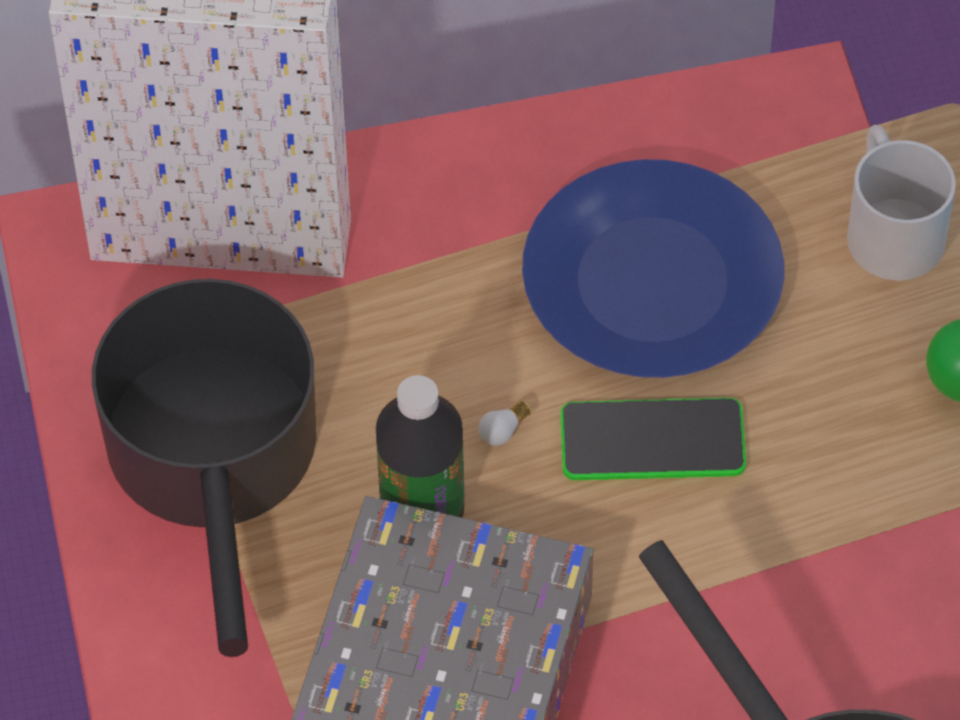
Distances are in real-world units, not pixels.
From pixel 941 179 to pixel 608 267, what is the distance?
0.274 metres

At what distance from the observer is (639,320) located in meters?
3.031

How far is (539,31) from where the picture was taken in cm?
343.4

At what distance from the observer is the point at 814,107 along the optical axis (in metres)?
3.147

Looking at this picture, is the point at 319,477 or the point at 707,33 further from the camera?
the point at 707,33

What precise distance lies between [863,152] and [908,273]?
0.128 m

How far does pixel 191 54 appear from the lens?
2.823 metres

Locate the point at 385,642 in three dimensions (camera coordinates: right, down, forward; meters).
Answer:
(-0.069, 0.207, 2.798)

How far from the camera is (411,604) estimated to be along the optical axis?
281.4cm

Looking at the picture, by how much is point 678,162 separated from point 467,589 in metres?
0.459

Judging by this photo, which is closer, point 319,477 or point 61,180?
point 319,477

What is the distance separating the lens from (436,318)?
9.970 feet

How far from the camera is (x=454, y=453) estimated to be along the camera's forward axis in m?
2.842

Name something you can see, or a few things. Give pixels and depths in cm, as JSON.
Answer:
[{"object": "pot", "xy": [208, 416], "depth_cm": 298.7}, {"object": "phone", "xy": [652, 439], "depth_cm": 296.8}]

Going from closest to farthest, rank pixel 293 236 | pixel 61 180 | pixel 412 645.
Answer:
pixel 412 645, pixel 293 236, pixel 61 180

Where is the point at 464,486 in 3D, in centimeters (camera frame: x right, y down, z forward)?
(-1.2, 9.8, 295.6)

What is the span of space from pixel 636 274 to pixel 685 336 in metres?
0.070

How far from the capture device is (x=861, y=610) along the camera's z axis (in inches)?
114.03
